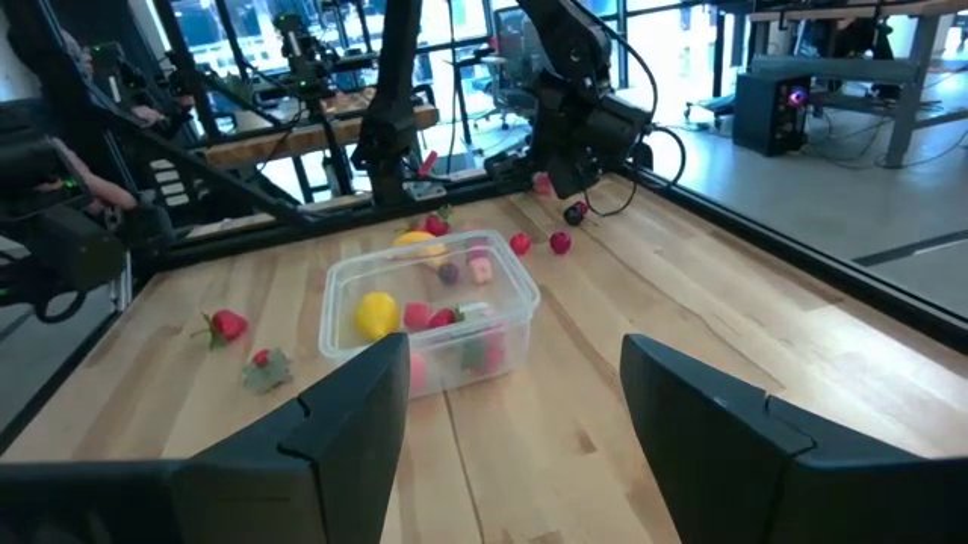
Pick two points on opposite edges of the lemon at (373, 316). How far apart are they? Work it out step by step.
Actual span ≈ 3.9 cm
Edge pixels: (356, 316), (398, 316)
Span in pixels = 398 − 356 = 42 px
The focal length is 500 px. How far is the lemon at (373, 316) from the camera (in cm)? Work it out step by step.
Depth = focal length × actual span / span in pixels = 500 × 3.9 / 42 = 46.4 cm
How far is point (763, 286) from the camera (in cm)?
46.3
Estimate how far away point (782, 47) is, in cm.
337.8
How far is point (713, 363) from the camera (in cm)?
37.8
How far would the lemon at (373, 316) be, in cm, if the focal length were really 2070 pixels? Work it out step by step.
Depth = focal length × actual span / span in pixels = 2070 × 3.9 / 42 = 192.2 cm
